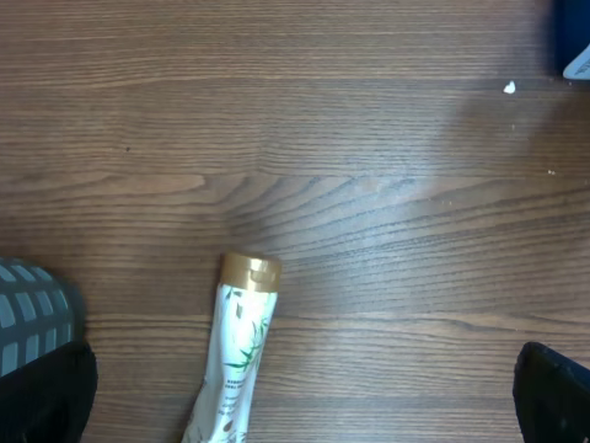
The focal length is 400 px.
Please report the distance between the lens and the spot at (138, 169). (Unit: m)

0.355

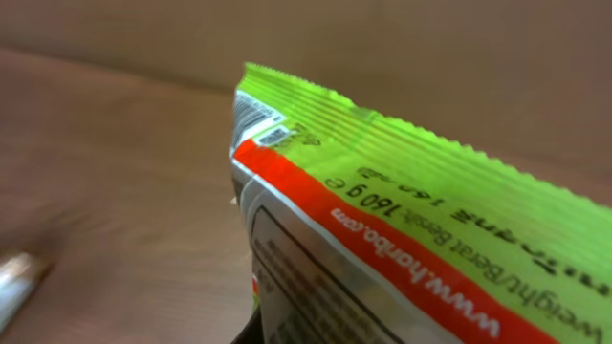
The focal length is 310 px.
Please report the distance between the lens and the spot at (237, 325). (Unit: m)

0.375

